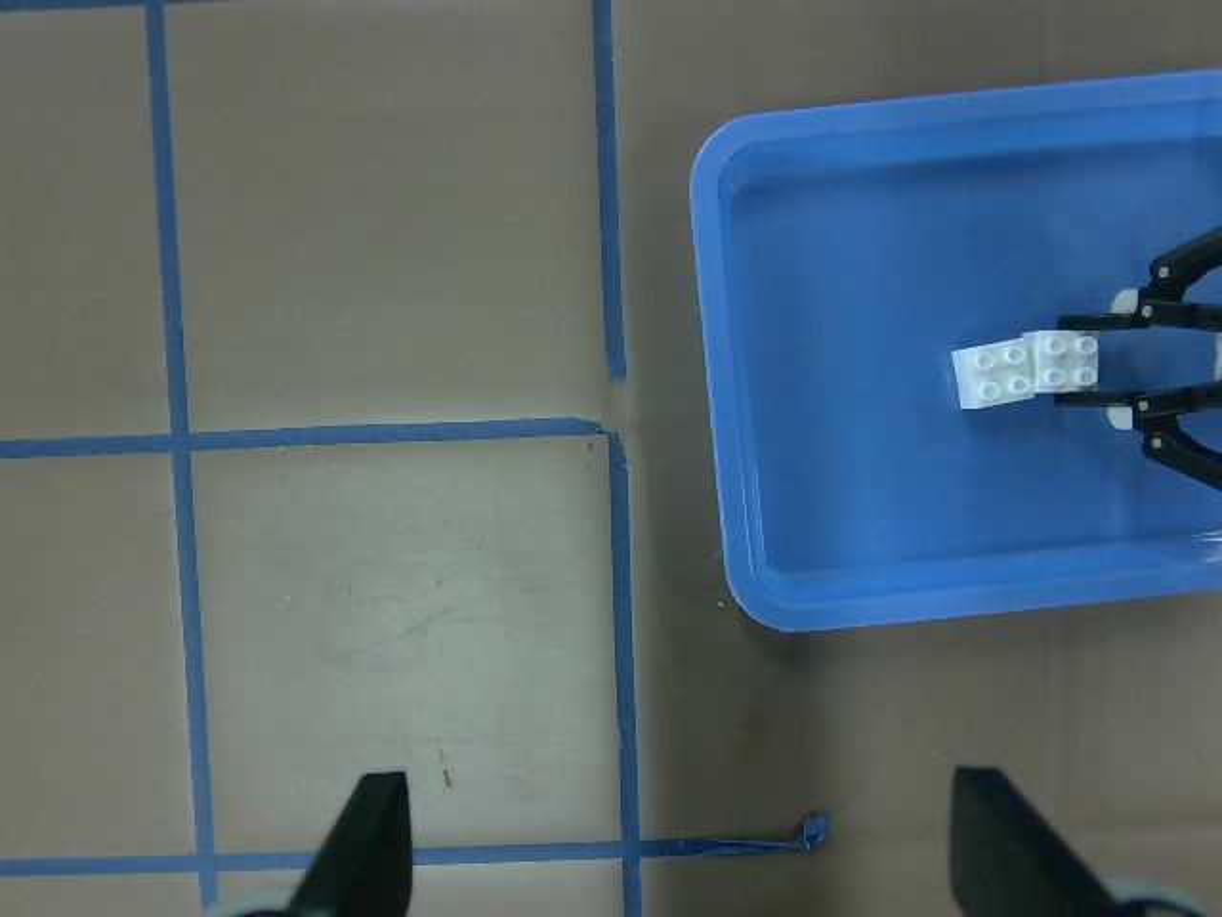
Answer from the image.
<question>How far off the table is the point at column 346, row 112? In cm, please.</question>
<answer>0.0 cm</answer>
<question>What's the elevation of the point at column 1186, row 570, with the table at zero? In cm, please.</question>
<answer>3.2 cm</answer>
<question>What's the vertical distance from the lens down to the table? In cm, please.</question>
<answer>48.9 cm</answer>
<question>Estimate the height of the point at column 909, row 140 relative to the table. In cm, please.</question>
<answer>1.6 cm</answer>
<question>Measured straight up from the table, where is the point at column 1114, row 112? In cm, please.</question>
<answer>2.9 cm</answer>
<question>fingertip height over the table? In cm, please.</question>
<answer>33.2 cm</answer>
